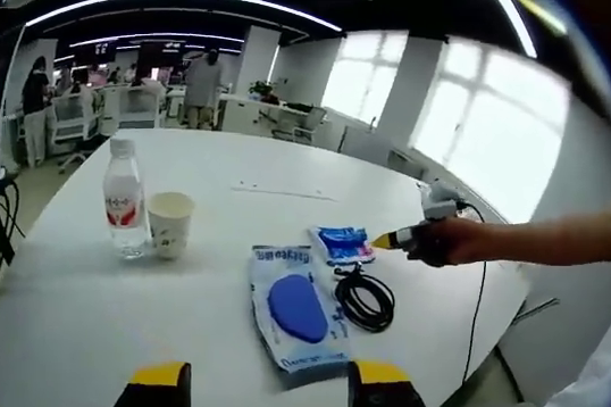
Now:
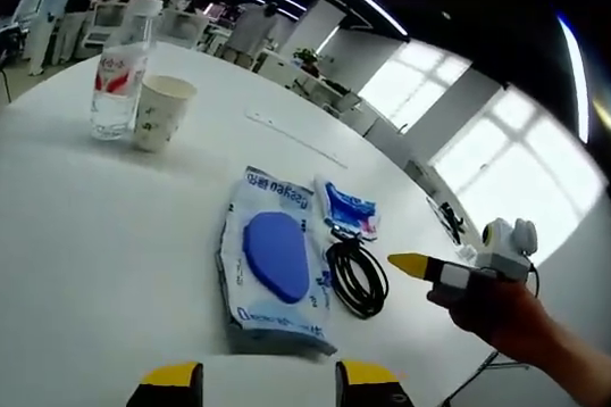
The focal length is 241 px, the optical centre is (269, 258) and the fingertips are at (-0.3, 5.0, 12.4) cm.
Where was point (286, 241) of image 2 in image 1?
[301, 296]
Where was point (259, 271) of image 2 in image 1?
[288, 327]
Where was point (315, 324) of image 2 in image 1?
[339, 352]
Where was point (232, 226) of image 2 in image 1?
[258, 302]
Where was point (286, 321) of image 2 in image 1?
[317, 357]
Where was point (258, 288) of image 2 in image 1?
[291, 340]
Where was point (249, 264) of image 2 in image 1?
[279, 325]
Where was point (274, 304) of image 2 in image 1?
[305, 347]
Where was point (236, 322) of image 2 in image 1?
[283, 369]
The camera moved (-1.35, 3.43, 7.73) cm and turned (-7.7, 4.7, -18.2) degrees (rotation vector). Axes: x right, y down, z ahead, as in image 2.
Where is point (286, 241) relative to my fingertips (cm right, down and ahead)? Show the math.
Match in image 1: (301, 296)
Lens distortion: small
Without the rotation = (301, 296) rotated by (7.7, -4.7, 18.2) degrees = (273, 269)
Shift in y = 269 − 241 = 28 px
Pixels from centre = 269 − 258 = 11 px
Depth = (focal length × move down − pixels from centre × move ahead) ÷ shift = (241 × 3.43 − 11 × 7.73) ÷ 28 = (826.63 − 85.03) ÷ 28 = 741.6 ÷ 28 = 26.5 cm
Right of the camera = (x − centre x) × depth ÷ focal length = (286 − 269) × 26.5 ÷ 241 = 1.9 cm
Down from the camera = (y − centre y) × depth ÷ focal length = (241 − 258) × 26.5 ÷ 241 = -1.9 cm
From the fingertips = (right, down, depth) − fingertips = (1.9, -1.9, 26.5) − (-0.3, 5.0, 12.4) = (2.2, -6.9, 14.1) cm
Between the fingers? no
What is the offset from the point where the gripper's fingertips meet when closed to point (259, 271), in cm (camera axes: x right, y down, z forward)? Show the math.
Match in image 1: (288, 327)
Lens distortion: too large to triangulate
Estimated depth ≈ 21.8 cm
Right of the camera = (x − centre x) × depth ÷ focal length = (259 − 269) × 21.8 ÷ 241 = -0.9 cm
Down from the camera = (y − centre y) × depth ÷ focal length = (271 − 258) × 21.8 ÷ 241 = 1.2 cm
From the fingertips = (right, down, depth) − fingertips = (-0.9, 1.2, 21.8) − (-0.3, 5.0, 12.4) = (-0.6, -3.8, 9.4) cm
Between the fingers? no
